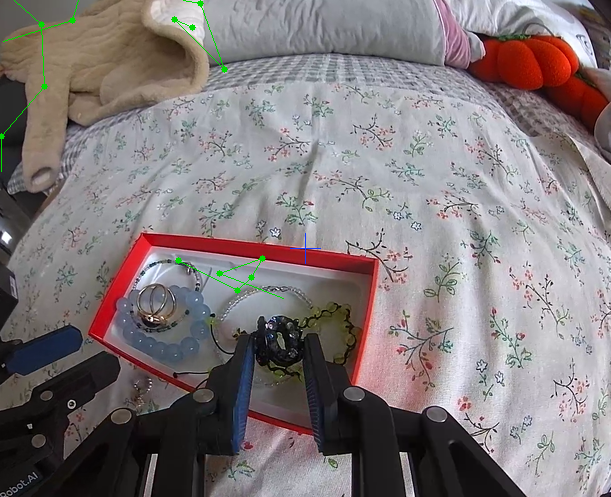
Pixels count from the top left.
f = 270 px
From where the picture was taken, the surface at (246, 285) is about 17.1 cm away.
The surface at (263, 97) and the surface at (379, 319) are 34.7 cm apart.
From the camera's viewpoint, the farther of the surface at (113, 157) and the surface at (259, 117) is the surface at (113, 157).
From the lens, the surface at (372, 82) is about 36.9 cm away.
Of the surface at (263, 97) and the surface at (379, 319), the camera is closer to the surface at (379, 319).
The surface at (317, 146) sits 33.2 cm from the camera.
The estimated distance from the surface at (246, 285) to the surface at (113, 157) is 48.4 cm.
